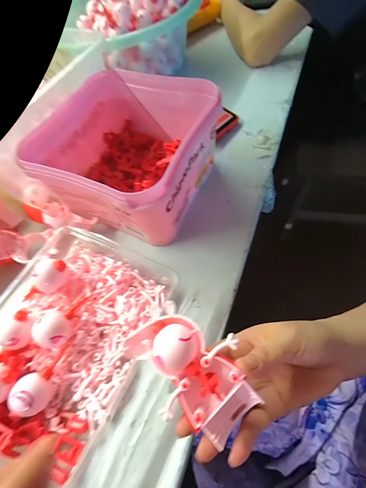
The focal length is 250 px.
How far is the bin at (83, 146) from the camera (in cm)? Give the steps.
Endpoints: (23, 139), (190, 206)
True size ≈ 23.4 cm
Size in the image = √((190 − 23)² + (206 − 139)²) = 180 px
Distance from the camera = focal length × true size / size in the image = 250 × 23.4 / 180 = 32.5 cm
